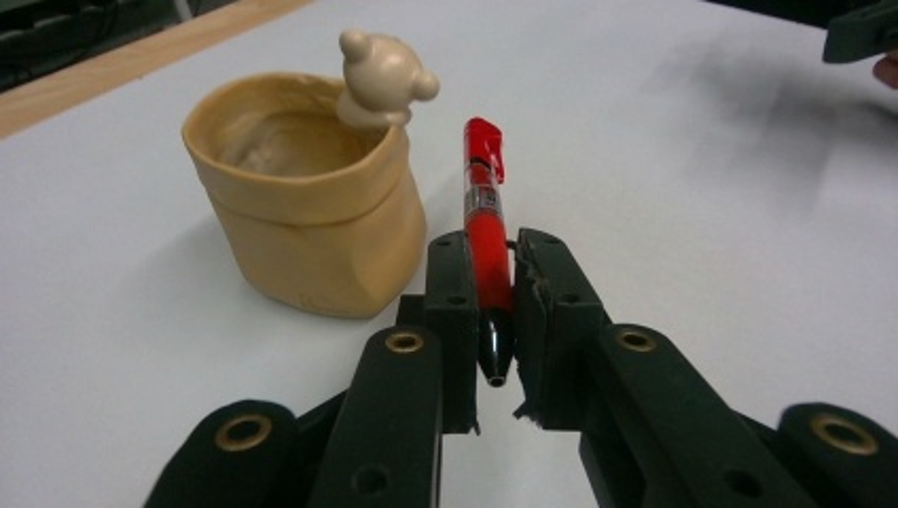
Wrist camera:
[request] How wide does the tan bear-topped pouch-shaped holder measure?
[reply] 7.3 cm
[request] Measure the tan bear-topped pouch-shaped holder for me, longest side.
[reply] 10.6 cm
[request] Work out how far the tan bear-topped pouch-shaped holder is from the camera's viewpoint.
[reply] 17.2 cm
